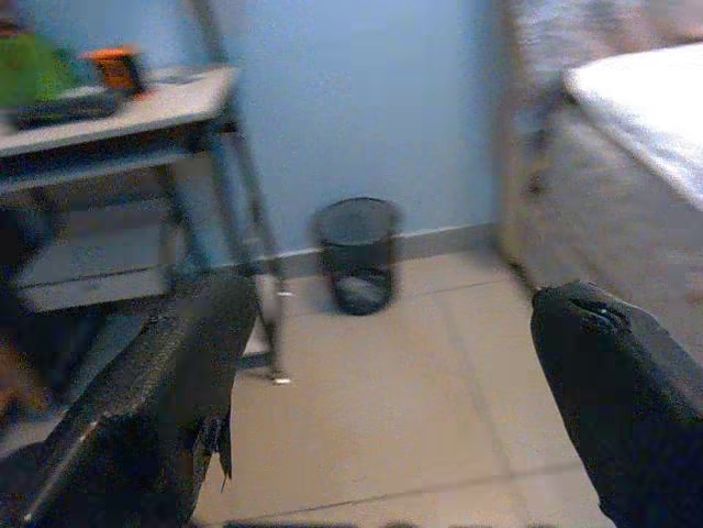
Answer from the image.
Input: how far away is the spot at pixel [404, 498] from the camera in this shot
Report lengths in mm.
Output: about 844mm
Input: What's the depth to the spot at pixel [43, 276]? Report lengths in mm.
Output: about 1013mm
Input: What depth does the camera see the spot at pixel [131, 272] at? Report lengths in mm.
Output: about 995mm
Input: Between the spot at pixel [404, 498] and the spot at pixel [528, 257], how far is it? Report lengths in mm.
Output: about 684mm
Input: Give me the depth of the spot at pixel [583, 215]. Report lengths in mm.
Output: about 903mm
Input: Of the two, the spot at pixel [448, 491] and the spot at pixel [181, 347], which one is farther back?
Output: the spot at pixel [448, 491]
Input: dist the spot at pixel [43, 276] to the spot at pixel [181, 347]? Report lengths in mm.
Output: about 1163mm
